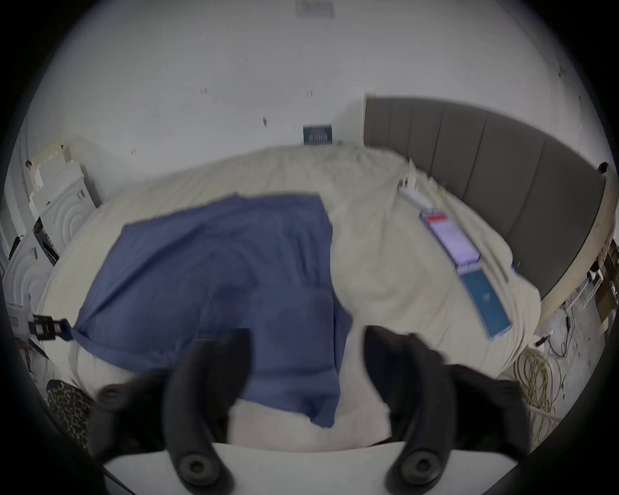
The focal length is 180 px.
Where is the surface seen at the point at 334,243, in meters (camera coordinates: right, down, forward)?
(0.045, -0.008, 0.328)

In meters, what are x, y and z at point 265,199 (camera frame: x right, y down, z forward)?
(-0.110, -0.120, 0.438)

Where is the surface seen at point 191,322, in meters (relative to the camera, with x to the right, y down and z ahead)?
(-0.172, 0.108, 0.217)

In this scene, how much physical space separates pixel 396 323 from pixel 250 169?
70.8 cm

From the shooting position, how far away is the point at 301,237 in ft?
1.067

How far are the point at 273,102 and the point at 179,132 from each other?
618mm

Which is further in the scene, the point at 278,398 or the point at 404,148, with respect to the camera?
the point at 404,148

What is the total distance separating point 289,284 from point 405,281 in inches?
7.02

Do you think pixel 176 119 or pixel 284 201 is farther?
pixel 176 119

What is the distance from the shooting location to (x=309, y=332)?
0.201 metres

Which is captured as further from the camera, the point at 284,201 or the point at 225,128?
the point at 225,128

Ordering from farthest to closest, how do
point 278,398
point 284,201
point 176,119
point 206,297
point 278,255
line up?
point 176,119, point 284,201, point 278,255, point 206,297, point 278,398

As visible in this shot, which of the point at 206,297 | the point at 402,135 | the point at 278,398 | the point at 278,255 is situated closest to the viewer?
the point at 278,398

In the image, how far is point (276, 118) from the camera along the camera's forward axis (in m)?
0.888

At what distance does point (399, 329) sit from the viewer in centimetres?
20.6

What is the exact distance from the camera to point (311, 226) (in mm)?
347

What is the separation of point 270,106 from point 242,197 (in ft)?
2.500

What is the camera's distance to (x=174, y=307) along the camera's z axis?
0.227m

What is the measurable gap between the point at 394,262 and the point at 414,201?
0.214m

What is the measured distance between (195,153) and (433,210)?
125.9 cm

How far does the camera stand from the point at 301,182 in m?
0.524

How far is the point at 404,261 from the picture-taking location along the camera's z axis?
0.289 m

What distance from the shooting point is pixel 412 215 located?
378 millimetres
